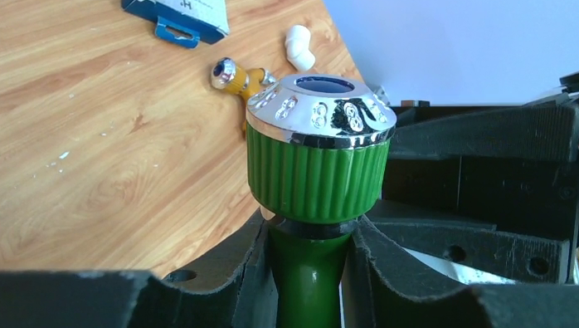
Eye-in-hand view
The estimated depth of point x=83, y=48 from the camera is 0.336 metres.
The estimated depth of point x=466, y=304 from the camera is 0.038 metres.
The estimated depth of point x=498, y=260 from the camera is 0.146 metres.
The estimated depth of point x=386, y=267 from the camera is 0.081 metres.
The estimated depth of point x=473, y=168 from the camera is 0.159 metres.
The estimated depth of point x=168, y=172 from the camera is 0.369 metres.
